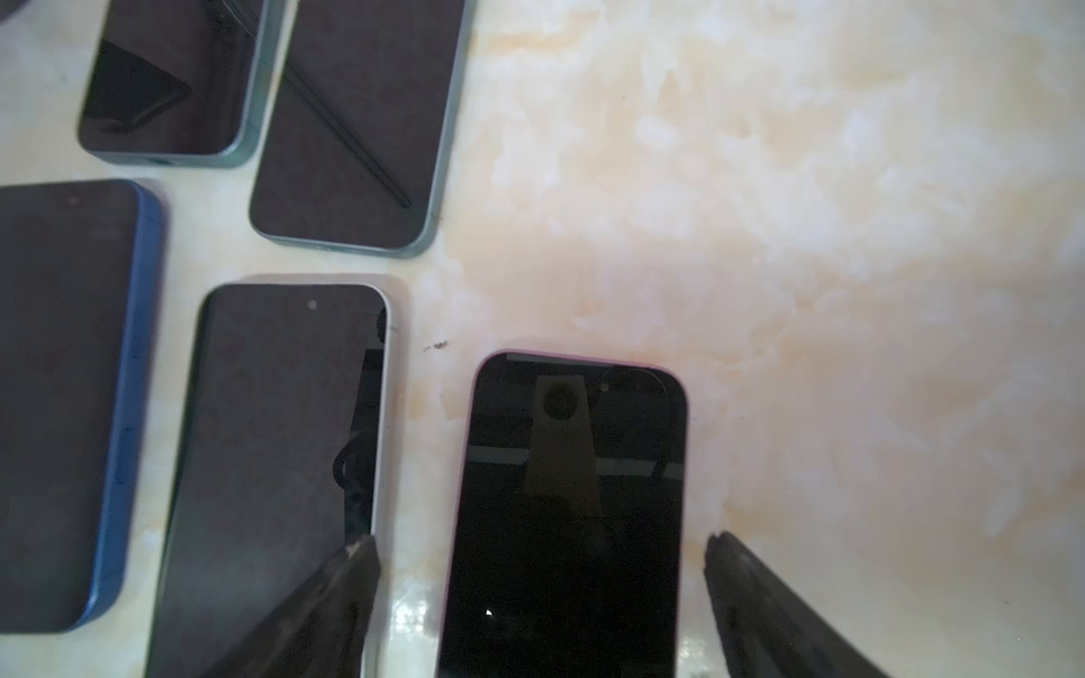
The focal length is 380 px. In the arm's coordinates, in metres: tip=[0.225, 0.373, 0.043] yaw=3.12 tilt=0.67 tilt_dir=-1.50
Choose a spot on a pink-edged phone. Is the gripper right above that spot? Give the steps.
Pink-edged phone: at (569, 499)
Spot straight below the gripper: (541, 529)
Offset right in the image ~ 0.009 m
Offset up in the image ~ 0.009 m
Image right, in the arm's axes = (cos(yaw), sin(yaw)) = (cos(3.12), sin(3.12)) = (-1.000, 0.022)
Image up, in the arm's axes = (-sin(yaw), cos(yaw)) = (-0.022, -1.000)
Move = offset right * image right + offset up * image up = 0.009 * (-1.000, 0.022) + 0.009 * (-0.022, -1.000) = (-0.009, -0.009) m
Goal = tip + move = (0.225, 0.373) + (-0.009, -0.009) = (0.216, 0.364) m
Distance to move = sqrt((-0.009)**2 + (-0.009)**2) = 0.013 m
Lined up (within 0.02 m)? 0.013 < 0.02, so yes
